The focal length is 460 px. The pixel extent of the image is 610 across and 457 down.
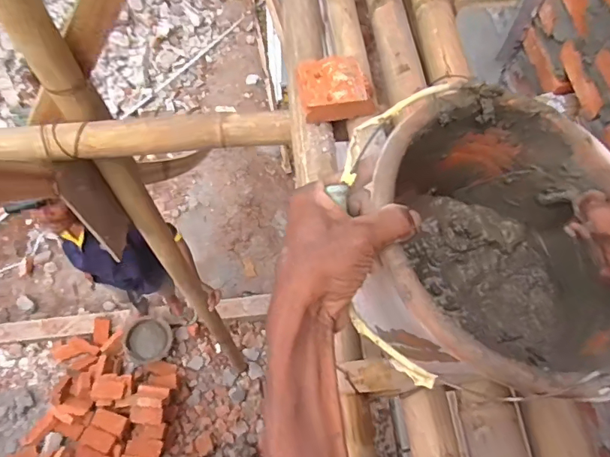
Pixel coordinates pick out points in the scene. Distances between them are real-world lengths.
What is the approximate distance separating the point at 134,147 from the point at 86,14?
19.7 cm

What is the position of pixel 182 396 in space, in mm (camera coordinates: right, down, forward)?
(-624, 853, 2313)

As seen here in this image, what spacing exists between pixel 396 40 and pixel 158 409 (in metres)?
2.016

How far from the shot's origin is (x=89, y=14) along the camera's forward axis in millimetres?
654

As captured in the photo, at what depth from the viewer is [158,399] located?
7.074 ft

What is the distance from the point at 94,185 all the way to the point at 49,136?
0.566 ft

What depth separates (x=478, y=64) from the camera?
3.361 feet

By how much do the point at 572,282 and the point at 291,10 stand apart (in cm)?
56.1

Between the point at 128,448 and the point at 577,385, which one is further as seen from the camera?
the point at 128,448

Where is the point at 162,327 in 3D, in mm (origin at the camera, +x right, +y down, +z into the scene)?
(-758, 526, 2425)

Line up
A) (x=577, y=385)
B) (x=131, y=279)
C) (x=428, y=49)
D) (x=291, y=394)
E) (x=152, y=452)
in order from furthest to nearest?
(x=152, y=452) > (x=131, y=279) > (x=428, y=49) > (x=577, y=385) > (x=291, y=394)

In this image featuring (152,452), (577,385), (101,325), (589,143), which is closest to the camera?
(577,385)

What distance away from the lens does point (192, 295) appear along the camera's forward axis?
1.375 m

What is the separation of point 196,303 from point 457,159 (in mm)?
1079

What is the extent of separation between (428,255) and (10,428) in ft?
8.669

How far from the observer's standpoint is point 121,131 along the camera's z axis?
0.720 metres

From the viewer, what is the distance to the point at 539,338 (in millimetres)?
432

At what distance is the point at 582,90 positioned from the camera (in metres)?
0.718

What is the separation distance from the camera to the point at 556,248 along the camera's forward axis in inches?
19.44

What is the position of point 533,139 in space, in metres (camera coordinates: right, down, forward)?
(0.229, -0.089, 0.456)

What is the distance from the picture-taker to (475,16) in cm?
99.6

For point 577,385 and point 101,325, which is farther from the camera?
point 101,325

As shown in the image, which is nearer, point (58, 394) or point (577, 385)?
point (577, 385)
